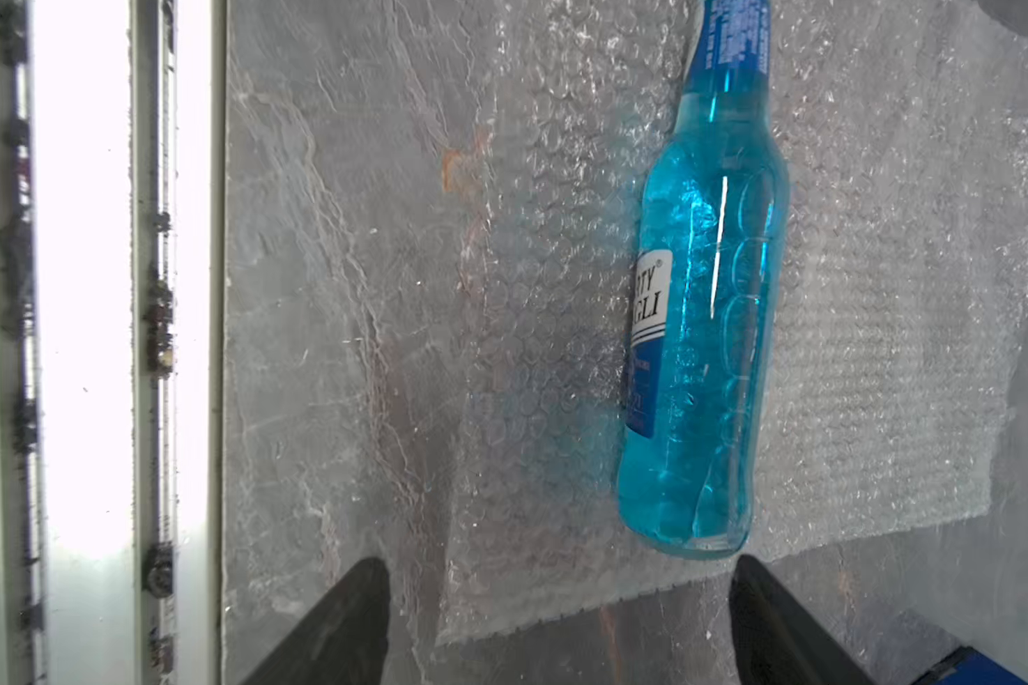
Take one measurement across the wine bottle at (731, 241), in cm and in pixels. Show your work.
True size ≈ 5.4 cm
Opposite edges: (637, 230), (783, 248)
Apparent size = √((783 - 637)² + (248 - 230)²) = 147 px
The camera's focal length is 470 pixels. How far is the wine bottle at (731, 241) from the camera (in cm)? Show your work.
Depth = focal length · true size / apparent size = 470 · 5.4 / 147 = 17.3 cm
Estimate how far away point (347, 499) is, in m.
0.164
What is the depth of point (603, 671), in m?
0.224
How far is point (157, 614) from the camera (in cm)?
14.7
